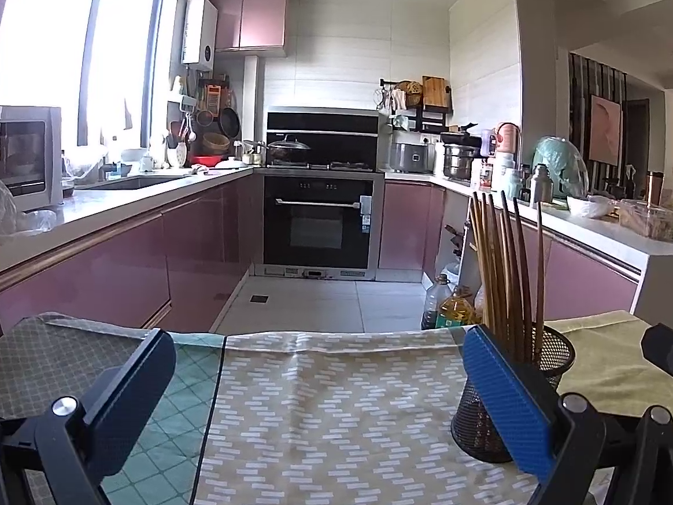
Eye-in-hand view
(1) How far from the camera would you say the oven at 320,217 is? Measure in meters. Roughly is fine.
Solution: 2.48 meters
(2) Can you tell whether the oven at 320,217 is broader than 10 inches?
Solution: Yes
